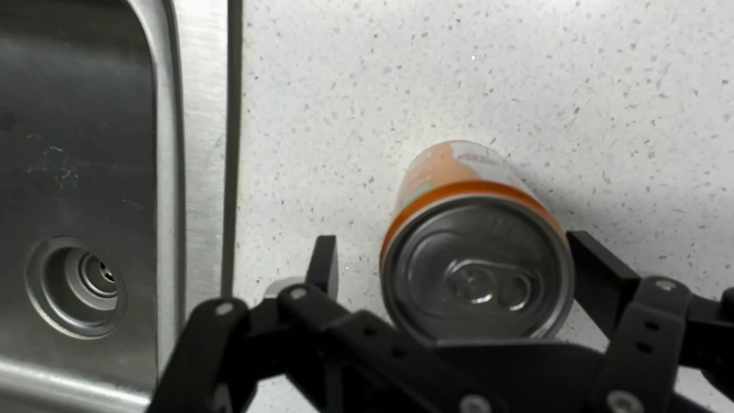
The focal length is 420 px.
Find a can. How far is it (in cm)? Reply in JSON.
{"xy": [477, 263], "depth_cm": 11.7}
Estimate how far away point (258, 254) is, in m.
0.247
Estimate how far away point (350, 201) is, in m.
0.230
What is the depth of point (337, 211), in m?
0.232
